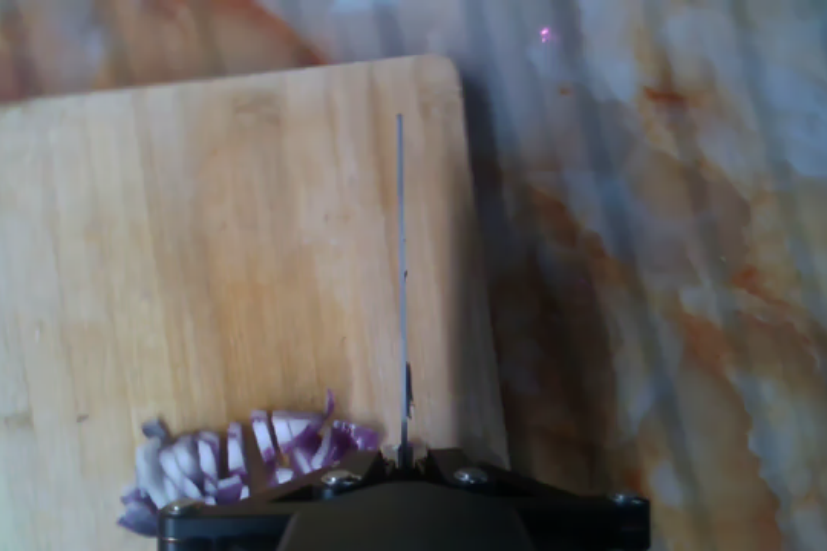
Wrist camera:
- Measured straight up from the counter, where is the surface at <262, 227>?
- about 2.7 in
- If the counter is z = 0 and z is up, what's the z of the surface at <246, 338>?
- about 2.8 in
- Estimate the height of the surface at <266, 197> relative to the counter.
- about 2.7 in
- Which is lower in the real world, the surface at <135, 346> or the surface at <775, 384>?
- the surface at <775, 384>
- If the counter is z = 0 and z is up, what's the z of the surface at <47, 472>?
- about 2.7 in
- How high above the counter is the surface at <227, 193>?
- about 2.7 in
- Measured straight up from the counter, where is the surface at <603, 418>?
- about 0.0 in
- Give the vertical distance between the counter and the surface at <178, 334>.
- about 2.8 in
